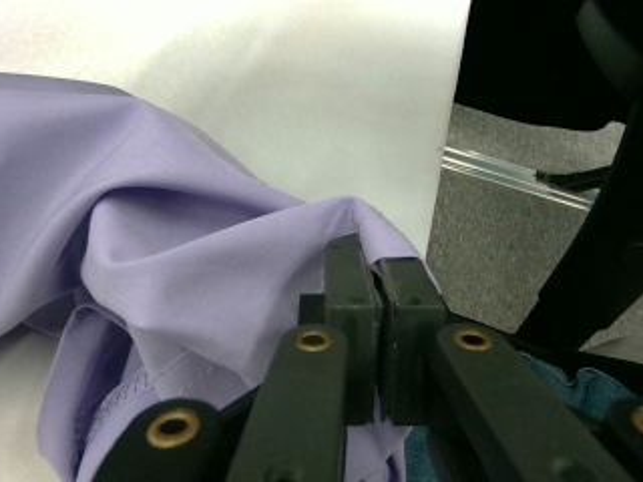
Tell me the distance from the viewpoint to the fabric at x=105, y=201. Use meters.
0.129 m
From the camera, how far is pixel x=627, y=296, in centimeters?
32.7 cm
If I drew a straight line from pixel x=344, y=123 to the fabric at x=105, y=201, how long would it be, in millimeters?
121 mm
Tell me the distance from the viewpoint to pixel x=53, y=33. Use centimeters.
21.7 cm
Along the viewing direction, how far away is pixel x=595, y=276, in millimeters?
321 mm
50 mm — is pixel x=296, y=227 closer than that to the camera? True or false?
false
